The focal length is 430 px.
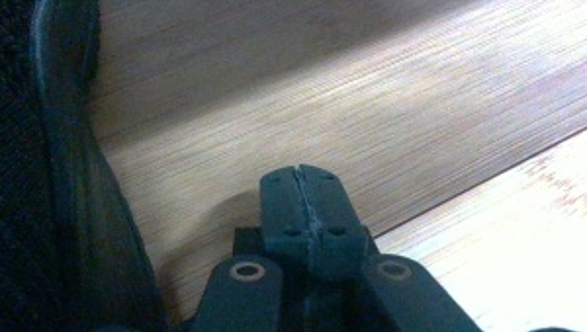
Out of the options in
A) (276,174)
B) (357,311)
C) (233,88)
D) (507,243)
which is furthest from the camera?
(233,88)

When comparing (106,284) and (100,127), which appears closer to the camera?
(106,284)

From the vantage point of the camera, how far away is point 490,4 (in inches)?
6.43

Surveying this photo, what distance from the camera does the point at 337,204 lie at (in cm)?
8.4

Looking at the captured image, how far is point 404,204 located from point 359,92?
0.133ft

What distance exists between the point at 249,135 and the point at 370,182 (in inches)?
1.52

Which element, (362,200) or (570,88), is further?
(570,88)

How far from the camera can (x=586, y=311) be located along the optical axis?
0.109 meters

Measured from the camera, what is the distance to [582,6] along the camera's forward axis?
0.536ft

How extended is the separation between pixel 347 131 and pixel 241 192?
0.038m

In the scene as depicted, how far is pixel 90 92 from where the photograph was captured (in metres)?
0.137

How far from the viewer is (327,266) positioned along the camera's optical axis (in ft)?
0.250

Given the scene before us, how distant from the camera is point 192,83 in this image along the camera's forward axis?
0.141 meters

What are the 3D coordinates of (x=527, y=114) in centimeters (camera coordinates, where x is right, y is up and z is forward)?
(7.2, 1.6, 13.8)

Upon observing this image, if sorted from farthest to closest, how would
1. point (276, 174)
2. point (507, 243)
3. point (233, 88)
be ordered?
1. point (233, 88)
2. point (507, 243)
3. point (276, 174)

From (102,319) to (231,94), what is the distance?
83 mm

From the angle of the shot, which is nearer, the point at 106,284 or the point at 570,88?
the point at 106,284

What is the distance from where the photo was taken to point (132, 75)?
0.465ft

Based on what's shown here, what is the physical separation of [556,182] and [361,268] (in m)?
0.082

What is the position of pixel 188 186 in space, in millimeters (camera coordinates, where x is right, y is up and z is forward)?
(-30, -6, 121)

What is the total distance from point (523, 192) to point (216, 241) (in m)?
0.086

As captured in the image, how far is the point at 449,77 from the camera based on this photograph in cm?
14.5

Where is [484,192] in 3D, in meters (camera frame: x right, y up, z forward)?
(0.053, -0.008, 0.123)
